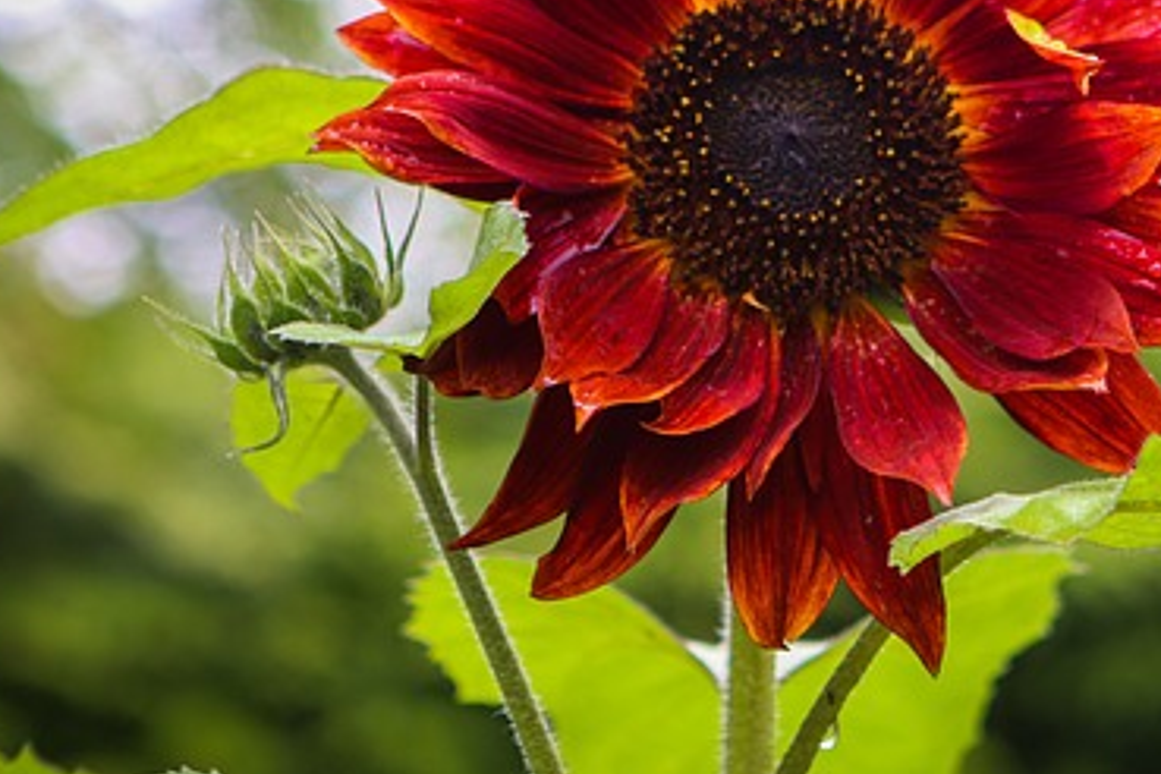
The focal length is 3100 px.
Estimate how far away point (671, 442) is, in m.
0.433
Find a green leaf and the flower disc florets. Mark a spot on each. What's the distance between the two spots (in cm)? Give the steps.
Green leaf: at (168, 162), depth: about 43.8 cm
Flower disc florets: at (794, 152), depth: about 46.9 cm
Offset in the image plane: about 8.8 cm
Depth offset = 46.9 - 43.8 = 3.1 cm
Distance = sqrt(offset in the image plane^2 + depth offset^2) = sqrt(8.8^2 + 3.1^2) = 9.3 cm
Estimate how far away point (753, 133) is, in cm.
46.9
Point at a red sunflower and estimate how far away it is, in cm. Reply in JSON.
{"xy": [813, 143], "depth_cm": 47.2}
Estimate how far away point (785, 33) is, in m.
0.478
